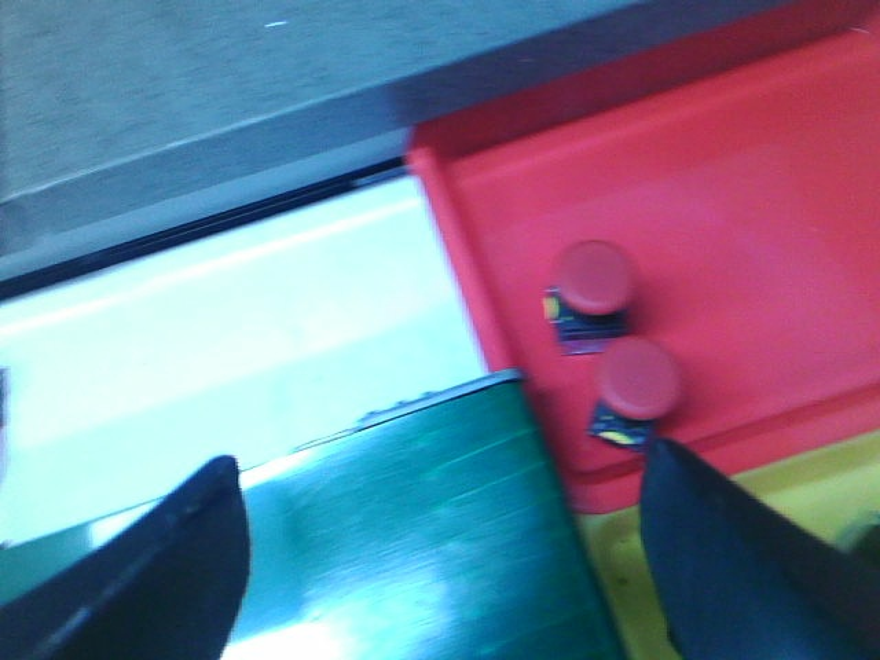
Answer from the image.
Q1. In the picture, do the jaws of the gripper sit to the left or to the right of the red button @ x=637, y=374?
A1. left

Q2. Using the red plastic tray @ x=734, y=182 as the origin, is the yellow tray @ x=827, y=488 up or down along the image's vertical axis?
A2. down

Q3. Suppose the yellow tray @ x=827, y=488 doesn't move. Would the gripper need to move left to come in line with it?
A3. nope

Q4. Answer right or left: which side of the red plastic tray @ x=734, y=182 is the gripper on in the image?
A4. left

